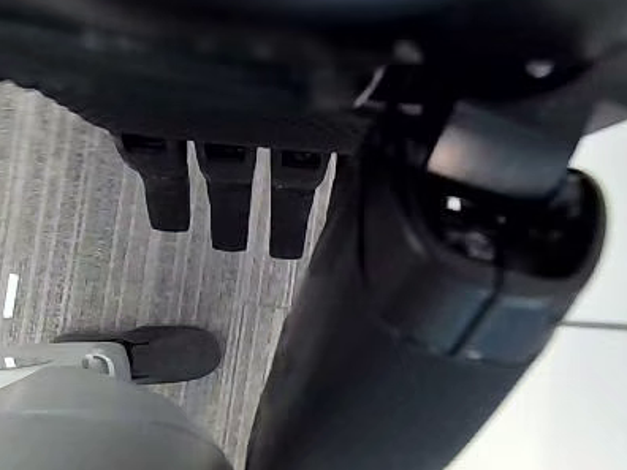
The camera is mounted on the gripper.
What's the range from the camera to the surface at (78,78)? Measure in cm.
6.0 centimetres.

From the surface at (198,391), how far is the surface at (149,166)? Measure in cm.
53.5 centimetres.

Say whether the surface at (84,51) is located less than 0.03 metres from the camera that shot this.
No.

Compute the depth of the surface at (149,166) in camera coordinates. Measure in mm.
120 millimetres.

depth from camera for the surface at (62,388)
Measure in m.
0.124 metres.

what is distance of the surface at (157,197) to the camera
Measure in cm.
13.9 centimetres.

